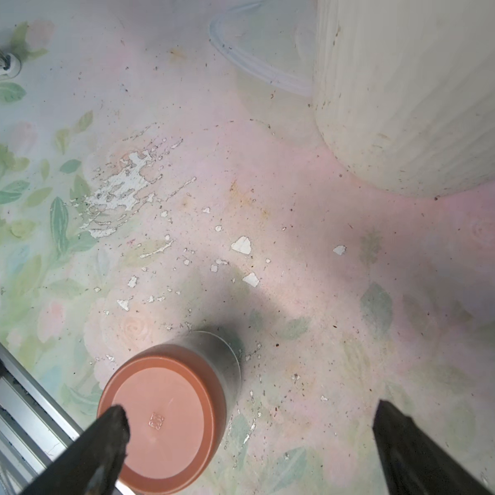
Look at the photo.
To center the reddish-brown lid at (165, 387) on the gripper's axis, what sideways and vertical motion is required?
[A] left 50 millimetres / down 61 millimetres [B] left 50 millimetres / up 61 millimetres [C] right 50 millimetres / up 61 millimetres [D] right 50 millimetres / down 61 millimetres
A
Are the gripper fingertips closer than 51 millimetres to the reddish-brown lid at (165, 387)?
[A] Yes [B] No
B
